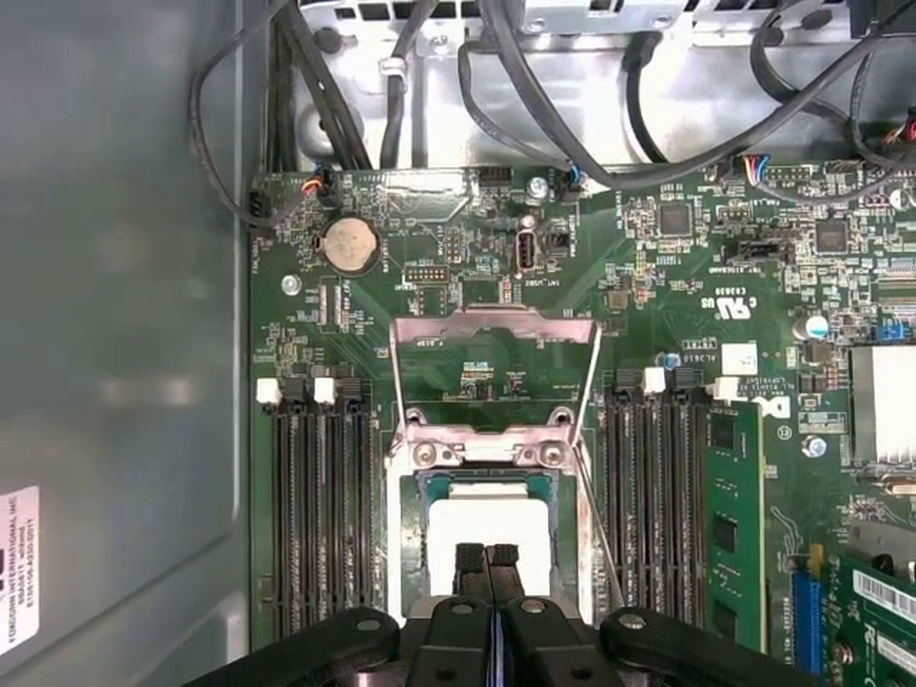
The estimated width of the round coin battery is 2.3cm.
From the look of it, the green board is 21.2cm from the camera.
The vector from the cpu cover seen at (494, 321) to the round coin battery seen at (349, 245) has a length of 6.1cm.
